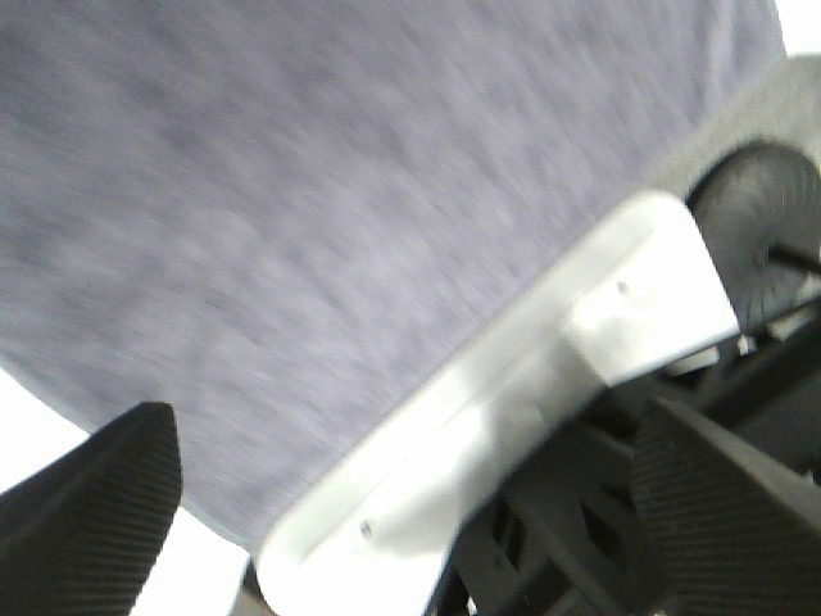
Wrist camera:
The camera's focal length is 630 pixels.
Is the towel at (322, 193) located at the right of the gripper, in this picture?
nope
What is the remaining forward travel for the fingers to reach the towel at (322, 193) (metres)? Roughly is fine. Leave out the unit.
0.12
